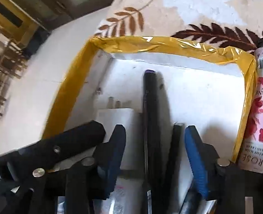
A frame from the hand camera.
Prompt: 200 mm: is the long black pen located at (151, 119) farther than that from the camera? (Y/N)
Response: N

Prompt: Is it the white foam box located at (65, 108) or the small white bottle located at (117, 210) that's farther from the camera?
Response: white foam box

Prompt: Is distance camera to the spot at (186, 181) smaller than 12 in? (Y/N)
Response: Y

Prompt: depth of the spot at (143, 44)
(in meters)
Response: 0.159

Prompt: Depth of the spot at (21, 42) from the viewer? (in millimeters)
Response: 2165

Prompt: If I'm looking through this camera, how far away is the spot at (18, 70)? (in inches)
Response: 98.9

